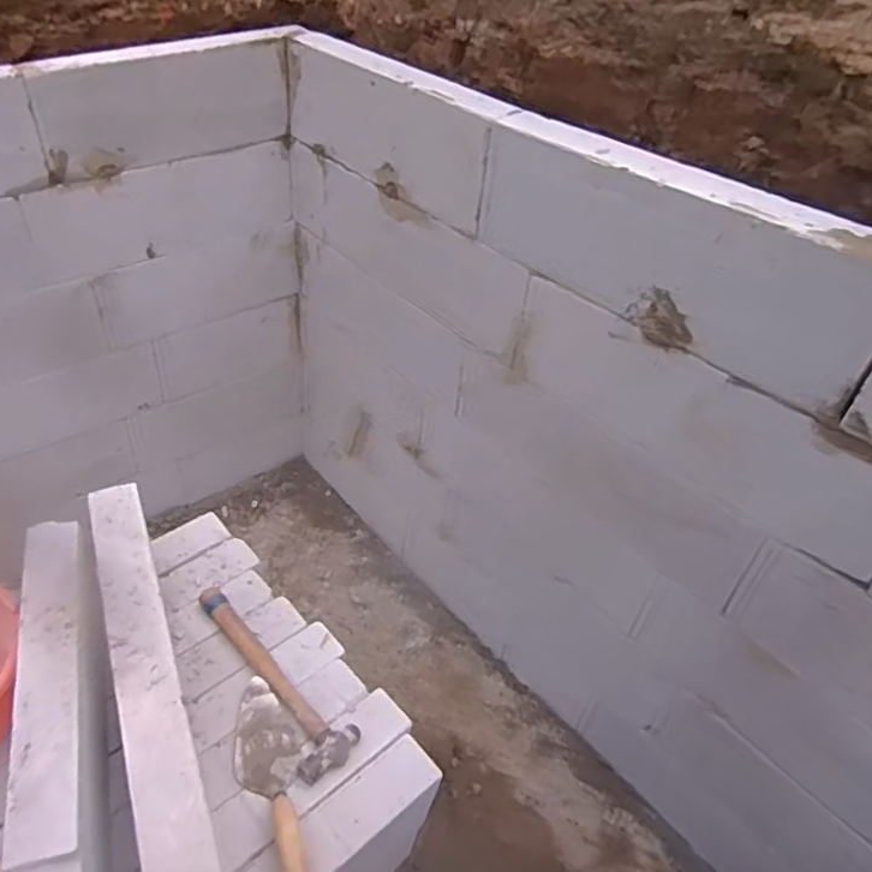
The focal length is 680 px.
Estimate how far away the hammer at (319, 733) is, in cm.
101.5
